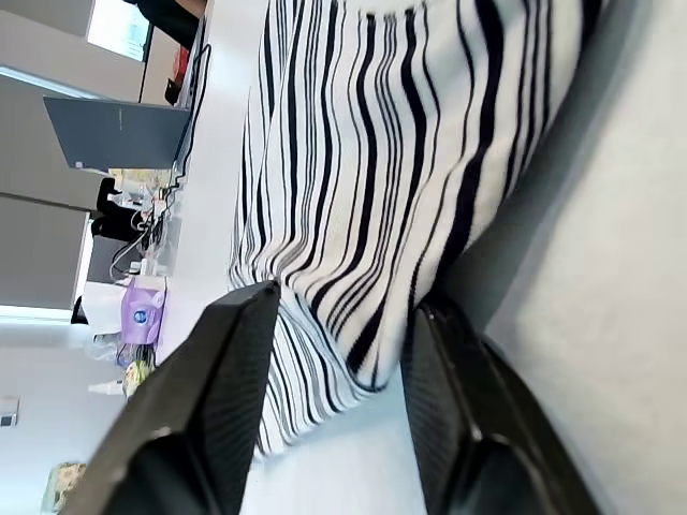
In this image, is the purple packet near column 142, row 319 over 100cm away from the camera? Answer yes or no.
No
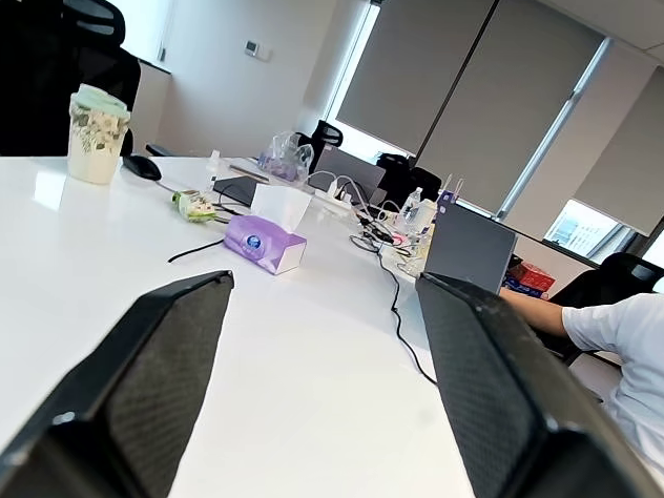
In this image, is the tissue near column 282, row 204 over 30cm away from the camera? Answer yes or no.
Yes
